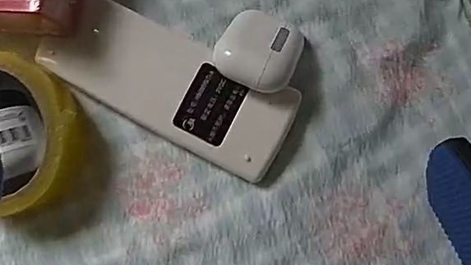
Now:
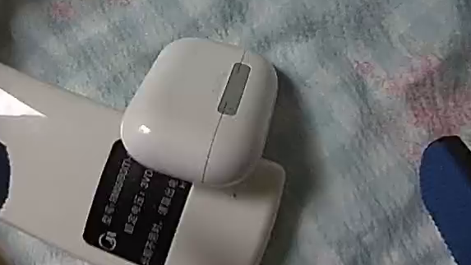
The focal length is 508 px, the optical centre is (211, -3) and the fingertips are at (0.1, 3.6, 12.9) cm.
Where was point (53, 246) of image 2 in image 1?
[146, 129]
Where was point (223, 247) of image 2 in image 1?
[259, 135]
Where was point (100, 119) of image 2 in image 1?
[194, 50]
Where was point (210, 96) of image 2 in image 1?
[267, 40]
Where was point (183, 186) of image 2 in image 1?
[242, 92]
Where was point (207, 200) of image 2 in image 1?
[255, 102]
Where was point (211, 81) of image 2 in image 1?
[268, 33]
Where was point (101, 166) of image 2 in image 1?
[191, 79]
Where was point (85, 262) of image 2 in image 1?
[167, 141]
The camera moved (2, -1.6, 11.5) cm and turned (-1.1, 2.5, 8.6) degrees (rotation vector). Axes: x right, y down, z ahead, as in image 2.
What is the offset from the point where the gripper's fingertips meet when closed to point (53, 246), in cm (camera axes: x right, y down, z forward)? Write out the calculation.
Match in image 1: (146, 129)
Lens distortion: too large to triangulate
Estimated depth: about 15.4 cm
Right of the camera: about -5.4 cm
Down from the camera: about 8.6 cm
Offset = (right, down, depth) - fingertips = (-5.4, 8.6, 15.4) - (0.1, 3.6, 12.9) = (-5.5, 5.0, 2.5) cm
Between the fingers? no
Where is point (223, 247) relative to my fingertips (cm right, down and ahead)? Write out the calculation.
Match in image 1: (259, 135)
Lens distortion: too large to triangulate
Estimated depth: about 14.9 cm
Right of the camera: about 0.4 cm
Down from the camera: about 8.0 cm
Offset = (right, down, depth) - fingertips = (0.4, 8.0, 14.9) - (0.1, 3.6, 12.9) = (0.3, 4.4, 2.0) cm
Between the fingers? no
